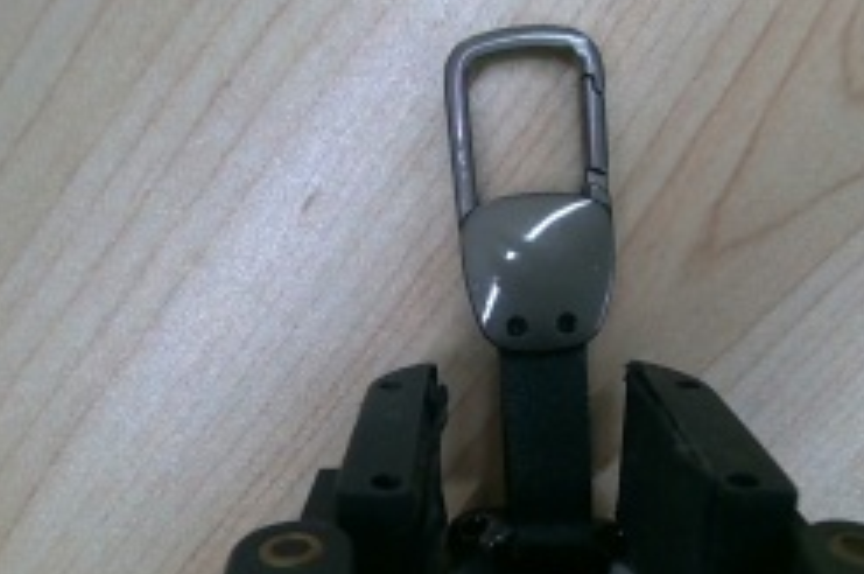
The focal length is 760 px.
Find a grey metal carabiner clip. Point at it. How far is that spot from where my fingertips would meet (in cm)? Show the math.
Where the fingertips would meet: at (519, 435), depth ≈ 11.4 cm
Grey metal carabiner clip: at (540, 236), depth ≈ 9.8 cm
Forward = object depth - fingertip depth = 9.8 - 11.4 = -1.6 cm
Right of the fingertips ≈ 0.1 cm
Down from the fingertips ≈ -2.7 cm
Distance = √(forward² + right² + down²) = √((-1.6)² + 0.1² + (-2.7)²) = 3.1 cm
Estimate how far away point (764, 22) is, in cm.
10.3
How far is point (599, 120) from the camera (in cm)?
10.3
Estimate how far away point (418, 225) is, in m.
0.111
